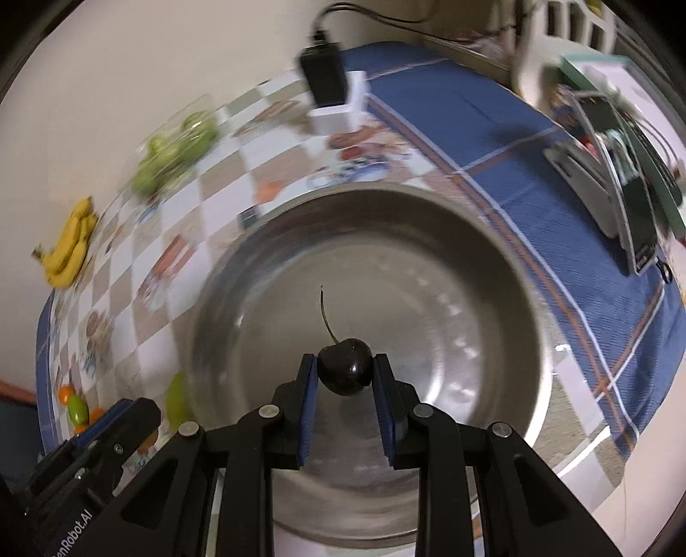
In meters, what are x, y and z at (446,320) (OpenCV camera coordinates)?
(0.068, 0.017, 0.161)

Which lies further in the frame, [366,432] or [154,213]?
[154,213]

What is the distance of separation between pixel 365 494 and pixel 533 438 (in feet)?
0.36

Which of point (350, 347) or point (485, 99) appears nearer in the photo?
point (350, 347)

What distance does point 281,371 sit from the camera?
17.7cm

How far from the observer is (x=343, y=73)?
191mm

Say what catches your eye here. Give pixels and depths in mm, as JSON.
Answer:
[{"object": "steel bowl", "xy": [506, 274], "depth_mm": 134}]

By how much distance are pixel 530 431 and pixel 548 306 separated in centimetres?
9.0

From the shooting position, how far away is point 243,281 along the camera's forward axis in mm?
192

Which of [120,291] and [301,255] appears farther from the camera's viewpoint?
[120,291]

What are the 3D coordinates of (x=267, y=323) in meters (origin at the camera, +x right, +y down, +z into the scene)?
(-0.055, 0.021, 0.191)

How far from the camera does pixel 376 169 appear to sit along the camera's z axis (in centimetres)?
21.5

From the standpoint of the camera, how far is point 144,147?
311 mm

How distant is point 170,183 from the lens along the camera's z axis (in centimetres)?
30.4

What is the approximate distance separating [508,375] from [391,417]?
10.0 cm

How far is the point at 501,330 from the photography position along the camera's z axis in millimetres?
141

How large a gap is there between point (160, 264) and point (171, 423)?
182 mm

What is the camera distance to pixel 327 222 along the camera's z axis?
0.19 metres
